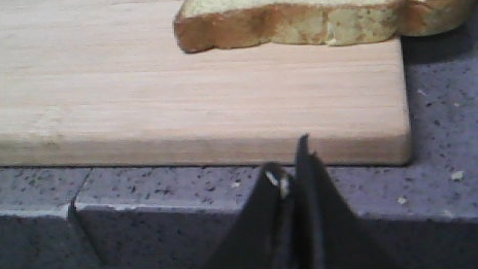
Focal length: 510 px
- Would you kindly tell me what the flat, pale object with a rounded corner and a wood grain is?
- It is a wooden board, such as a cutting board.
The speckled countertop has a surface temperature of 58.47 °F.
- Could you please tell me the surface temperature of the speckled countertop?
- 58.47 °F
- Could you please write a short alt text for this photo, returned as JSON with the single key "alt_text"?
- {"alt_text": "Sliced bread on a pale wooden board resting on a speckled grey countertop, with a dark gripper at the bottom of the view."}
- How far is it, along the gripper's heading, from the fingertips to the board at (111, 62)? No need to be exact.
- 127 mm
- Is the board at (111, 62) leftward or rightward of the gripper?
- left
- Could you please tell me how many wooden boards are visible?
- One wooden board
